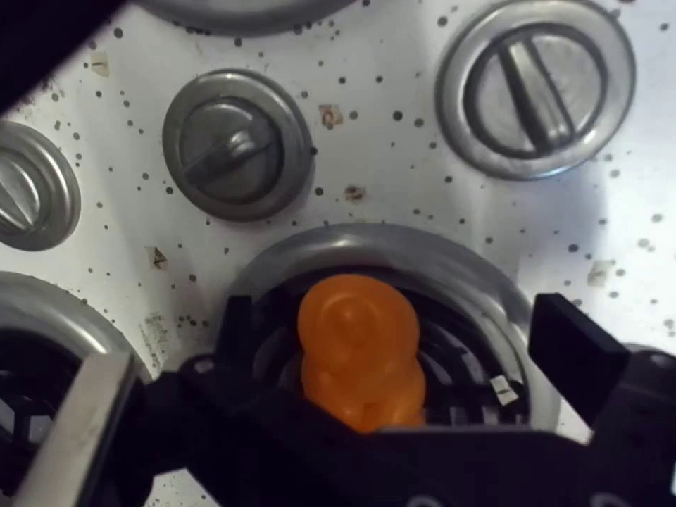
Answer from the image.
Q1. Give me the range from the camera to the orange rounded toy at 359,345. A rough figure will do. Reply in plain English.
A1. Looks like 15 cm.

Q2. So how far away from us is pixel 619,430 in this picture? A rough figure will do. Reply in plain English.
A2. It's roughly 9 cm from the lens.

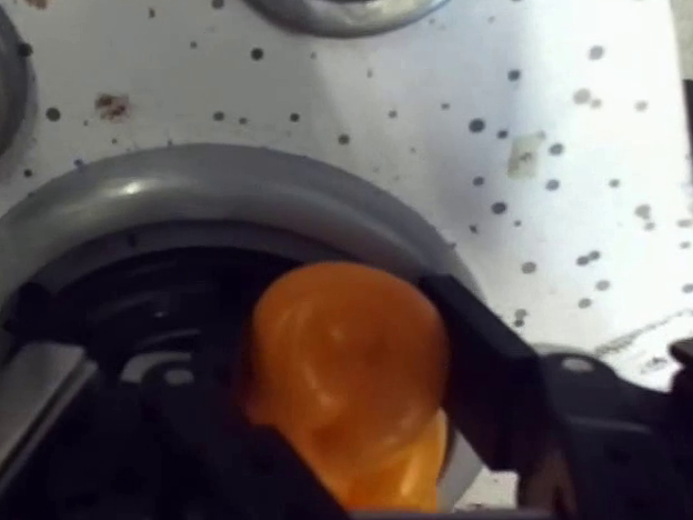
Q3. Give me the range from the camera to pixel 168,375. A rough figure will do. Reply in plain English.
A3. Looks like 12 cm.

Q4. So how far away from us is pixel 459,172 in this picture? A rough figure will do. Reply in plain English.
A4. It's roughly 17 cm from the lens.

